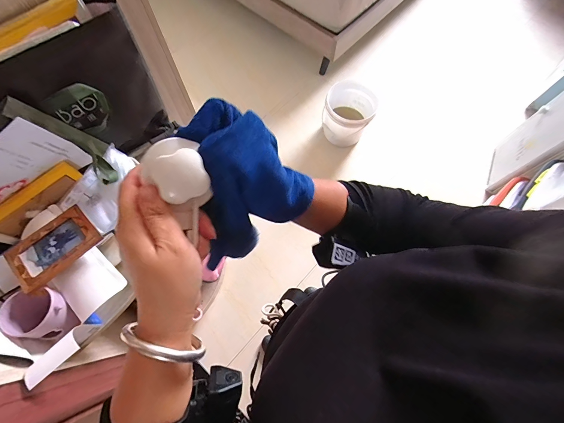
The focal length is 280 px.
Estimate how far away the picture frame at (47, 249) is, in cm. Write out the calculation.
Endpoints: (15, 276), (89, 220)
Real size ~ 18.6 cm
Apparent size = sqrt((89 - 15)**2 + (276 - 220)**2) = 93 px
Distance = focal length * real size / apparent size = 280 * 18.6 / 93 = 56.0 cm
